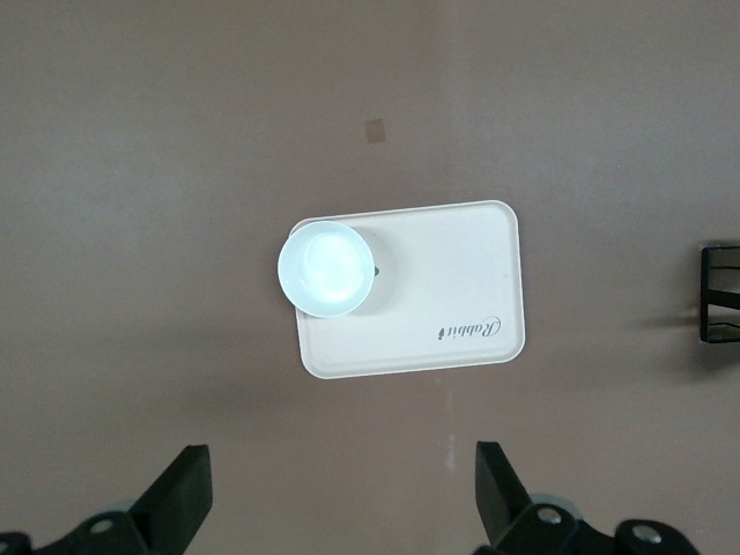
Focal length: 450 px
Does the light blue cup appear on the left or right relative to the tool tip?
left

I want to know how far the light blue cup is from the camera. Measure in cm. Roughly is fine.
59 centimeters

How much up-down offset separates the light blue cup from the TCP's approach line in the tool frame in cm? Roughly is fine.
5 centimeters up

